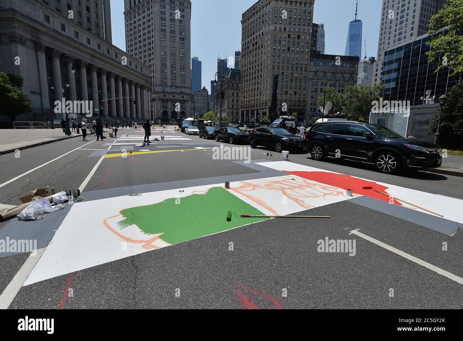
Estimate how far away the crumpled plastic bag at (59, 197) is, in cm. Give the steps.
Edges: (52, 201), (67, 196)
Physical size ≈ 34.8 cm
Apparent size = √((67 − 52)² + (201 − 196)²) = 16 px
Focal length ≈ 230 px
Distance from the camera = focal length × physical size / apparent size = 230 × 34.8 / 16 = 500.2 cm
